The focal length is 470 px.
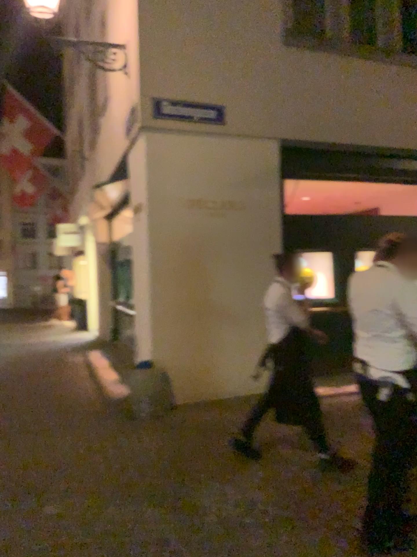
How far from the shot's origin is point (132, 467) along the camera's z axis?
361cm

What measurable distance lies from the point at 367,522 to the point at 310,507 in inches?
14.9

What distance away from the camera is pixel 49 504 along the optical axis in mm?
3074

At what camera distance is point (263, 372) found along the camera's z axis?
3734 mm

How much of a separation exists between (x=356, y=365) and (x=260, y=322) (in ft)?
3.98

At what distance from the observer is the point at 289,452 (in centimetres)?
386

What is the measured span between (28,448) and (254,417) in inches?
75.4

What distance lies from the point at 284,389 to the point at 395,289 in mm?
1608

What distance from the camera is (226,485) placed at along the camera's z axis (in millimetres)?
3311

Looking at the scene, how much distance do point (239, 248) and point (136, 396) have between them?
1.92m

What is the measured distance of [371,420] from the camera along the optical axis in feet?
8.32

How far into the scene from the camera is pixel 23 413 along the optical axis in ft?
15.5

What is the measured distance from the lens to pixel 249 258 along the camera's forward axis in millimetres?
3803

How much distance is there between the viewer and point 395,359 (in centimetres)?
245

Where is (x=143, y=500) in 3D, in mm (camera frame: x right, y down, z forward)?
(-425, 1508, 3117)

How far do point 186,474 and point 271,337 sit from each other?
1.19 metres

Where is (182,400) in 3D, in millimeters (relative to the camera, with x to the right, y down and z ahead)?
(-262, 1330, 4902)

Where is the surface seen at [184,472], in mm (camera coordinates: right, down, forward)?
(-172, 1492, 3521)
